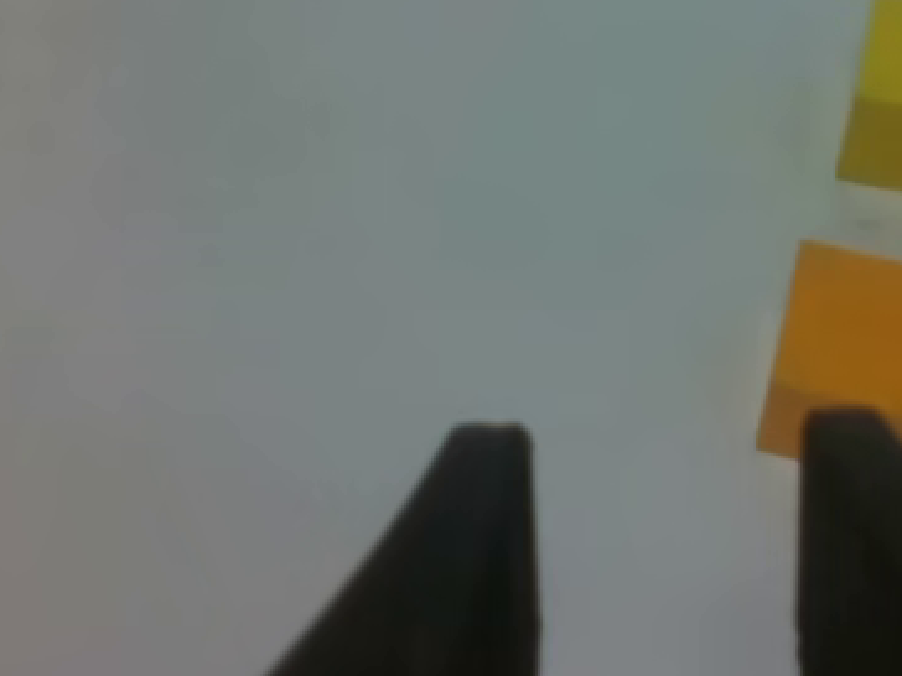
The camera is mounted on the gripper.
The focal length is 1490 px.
Gust hitting the orange block at (x=871, y=320) on its outward-facing side: would it move left or right in the photo?
Answer: left
If this photo were rotated 360 degrees, which side would the orange block at (x=871, y=320) be on, left or right?
Answer: right
